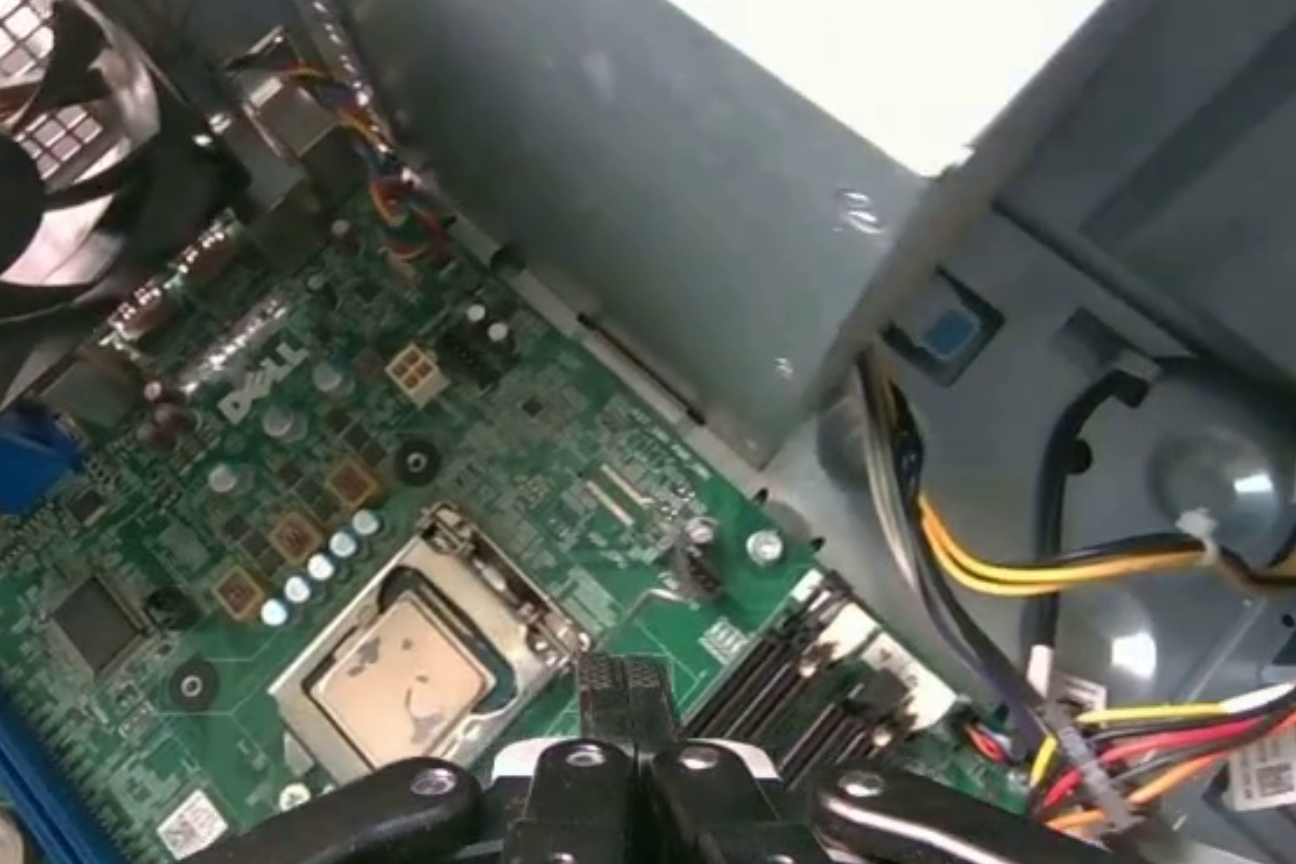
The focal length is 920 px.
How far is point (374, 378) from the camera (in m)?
0.244
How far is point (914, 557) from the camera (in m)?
0.205
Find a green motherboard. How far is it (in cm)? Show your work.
Position in the image: (360, 408)
Endpoints: (86, 803), (595, 359)
Size in pixels = sqrt((595 - 86)^2 + (803 - 359)^2) = 675 px
True size: about 16.3 cm
Depth = focal length * true size / size in pixels = 920 * 16.3 / 675 = 22.2 cm
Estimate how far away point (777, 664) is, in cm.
20.5
